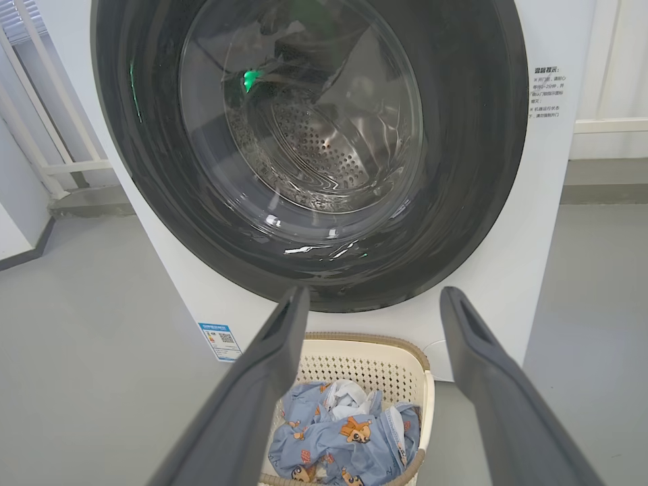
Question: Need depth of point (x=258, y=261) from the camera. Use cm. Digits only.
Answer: 46.2

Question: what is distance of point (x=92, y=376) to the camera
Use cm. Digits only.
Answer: 70.3

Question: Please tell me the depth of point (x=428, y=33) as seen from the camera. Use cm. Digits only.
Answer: 26.9

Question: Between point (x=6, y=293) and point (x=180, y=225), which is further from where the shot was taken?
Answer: point (x=6, y=293)

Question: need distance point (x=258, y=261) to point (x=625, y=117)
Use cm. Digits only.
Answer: 113.7

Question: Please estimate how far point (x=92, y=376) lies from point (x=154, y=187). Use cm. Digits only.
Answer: 48.9

